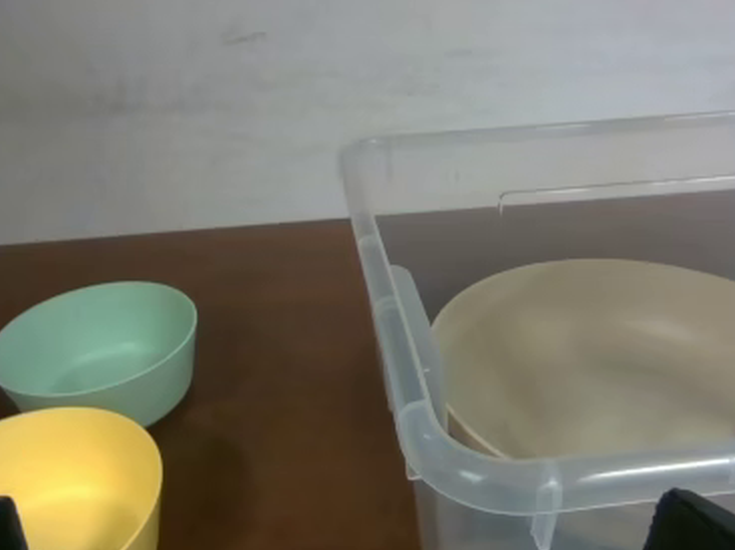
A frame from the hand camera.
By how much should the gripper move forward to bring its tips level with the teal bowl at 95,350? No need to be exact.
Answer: 12 inches.
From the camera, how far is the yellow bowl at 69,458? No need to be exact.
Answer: 12 inches.
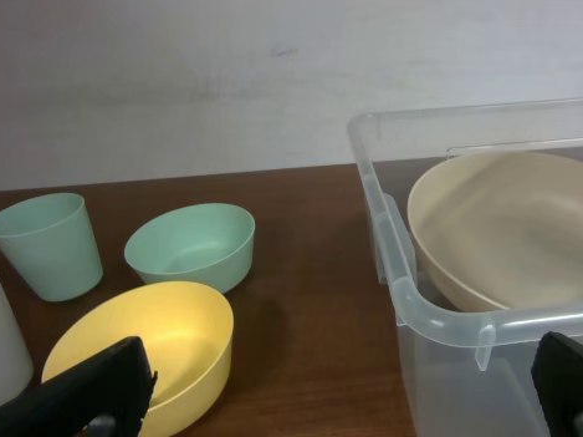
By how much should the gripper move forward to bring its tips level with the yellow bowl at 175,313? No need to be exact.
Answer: 7 inches.
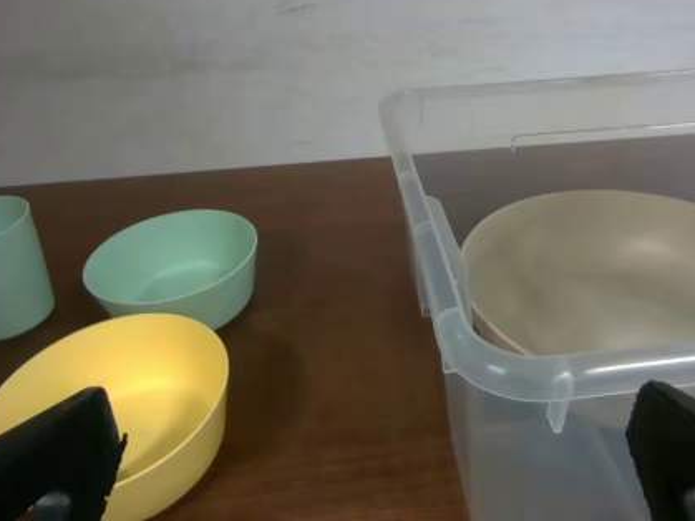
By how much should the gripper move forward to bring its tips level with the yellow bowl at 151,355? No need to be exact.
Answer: 7 inches.
